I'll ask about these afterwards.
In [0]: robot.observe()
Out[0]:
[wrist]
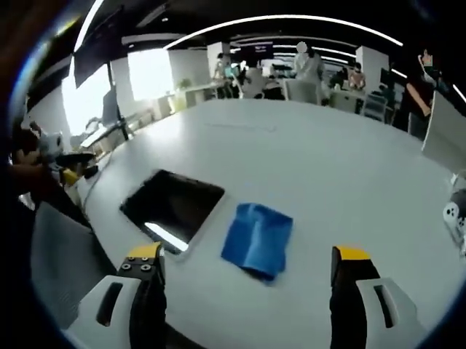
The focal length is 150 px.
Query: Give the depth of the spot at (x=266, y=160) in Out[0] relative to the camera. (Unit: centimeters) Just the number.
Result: 37.3
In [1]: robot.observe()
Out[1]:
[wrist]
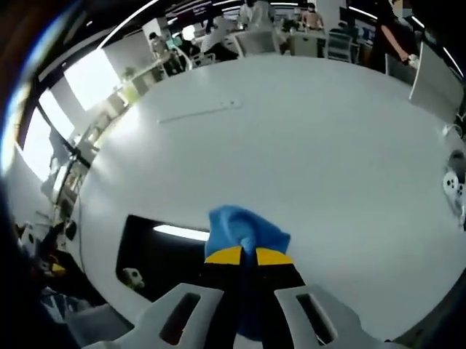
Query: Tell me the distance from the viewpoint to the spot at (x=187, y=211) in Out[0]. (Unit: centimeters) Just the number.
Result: 26.2
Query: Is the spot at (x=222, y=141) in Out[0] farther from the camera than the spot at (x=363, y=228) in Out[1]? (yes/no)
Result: Yes
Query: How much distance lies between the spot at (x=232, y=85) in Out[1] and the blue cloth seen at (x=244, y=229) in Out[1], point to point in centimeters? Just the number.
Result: 54.4
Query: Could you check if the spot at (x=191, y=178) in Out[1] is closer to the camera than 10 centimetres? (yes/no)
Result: No
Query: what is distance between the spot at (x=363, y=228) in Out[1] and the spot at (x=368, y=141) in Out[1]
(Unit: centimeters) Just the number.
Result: 20.8
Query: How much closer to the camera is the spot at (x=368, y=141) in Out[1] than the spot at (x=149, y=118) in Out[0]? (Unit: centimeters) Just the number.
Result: 387.9
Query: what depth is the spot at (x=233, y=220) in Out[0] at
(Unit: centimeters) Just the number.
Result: 24.2
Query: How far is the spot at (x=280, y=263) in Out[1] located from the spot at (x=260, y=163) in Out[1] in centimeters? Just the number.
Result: 21.8
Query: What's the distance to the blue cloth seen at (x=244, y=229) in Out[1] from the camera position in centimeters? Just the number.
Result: 11.5
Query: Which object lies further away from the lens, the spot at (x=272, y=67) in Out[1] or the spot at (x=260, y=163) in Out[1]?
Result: spot at (x=272, y=67) in Out[1]
